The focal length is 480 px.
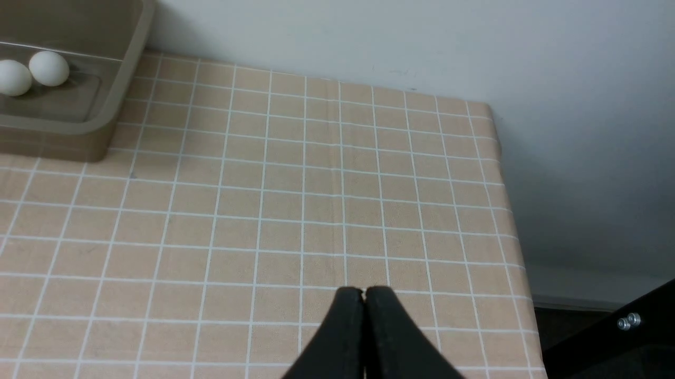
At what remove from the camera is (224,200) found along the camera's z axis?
53.8 cm

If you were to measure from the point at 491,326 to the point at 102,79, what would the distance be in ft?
1.798

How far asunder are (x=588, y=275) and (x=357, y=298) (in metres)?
1.307

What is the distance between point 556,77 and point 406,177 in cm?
27.7

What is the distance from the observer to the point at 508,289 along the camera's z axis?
1.803ft

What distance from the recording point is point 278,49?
64.5cm

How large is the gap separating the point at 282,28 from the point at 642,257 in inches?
40.31

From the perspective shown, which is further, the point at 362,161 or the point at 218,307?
the point at 362,161

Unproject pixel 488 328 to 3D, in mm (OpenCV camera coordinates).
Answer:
(152, 141, 517)

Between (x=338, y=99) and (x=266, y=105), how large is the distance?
10.1 centimetres

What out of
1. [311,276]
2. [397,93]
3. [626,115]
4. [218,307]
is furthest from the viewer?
[626,115]

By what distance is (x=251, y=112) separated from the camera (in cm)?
61.9

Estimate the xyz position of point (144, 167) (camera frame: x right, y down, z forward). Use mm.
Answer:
(-229, -34, 541)

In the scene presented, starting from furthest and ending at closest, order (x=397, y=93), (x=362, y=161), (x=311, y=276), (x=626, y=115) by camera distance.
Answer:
(x=626, y=115), (x=397, y=93), (x=362, y=161), (x=311, y=276)

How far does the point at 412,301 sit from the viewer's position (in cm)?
51.5

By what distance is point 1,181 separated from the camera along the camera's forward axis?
49.7 cm

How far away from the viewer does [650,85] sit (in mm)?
696

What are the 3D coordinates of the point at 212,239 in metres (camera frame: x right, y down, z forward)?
(-0.144, 0.044, 0.509)

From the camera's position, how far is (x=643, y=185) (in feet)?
2.963

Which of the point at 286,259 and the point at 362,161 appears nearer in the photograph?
the point at 286,259

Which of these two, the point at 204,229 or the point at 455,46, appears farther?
the point at 455,46

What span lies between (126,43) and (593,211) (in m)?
0.897

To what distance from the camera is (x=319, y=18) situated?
0.606 meters
